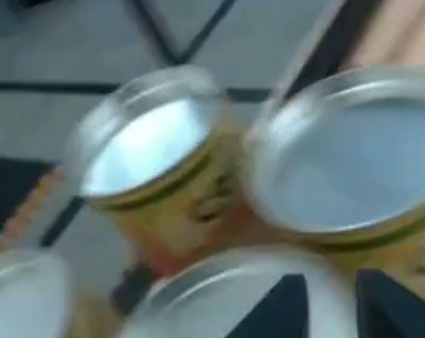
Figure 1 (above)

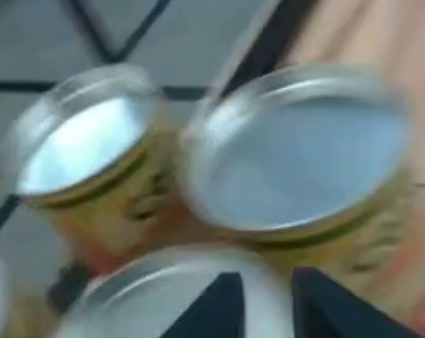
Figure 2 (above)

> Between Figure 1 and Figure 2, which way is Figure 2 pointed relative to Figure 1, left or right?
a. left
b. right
b
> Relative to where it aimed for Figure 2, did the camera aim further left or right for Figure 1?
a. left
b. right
a
